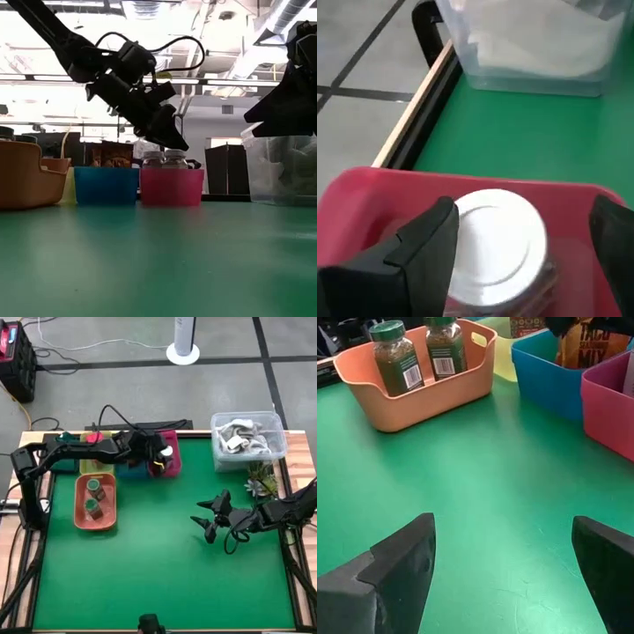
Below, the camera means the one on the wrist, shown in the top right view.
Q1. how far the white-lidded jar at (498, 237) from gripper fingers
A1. roughly 15 mm

